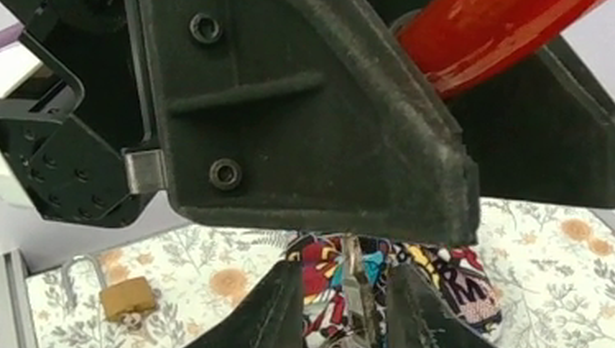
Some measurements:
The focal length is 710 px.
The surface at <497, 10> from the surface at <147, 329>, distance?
79.4 centimetres

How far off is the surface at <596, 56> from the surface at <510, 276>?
30.1 centimetres

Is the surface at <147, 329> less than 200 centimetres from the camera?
yep

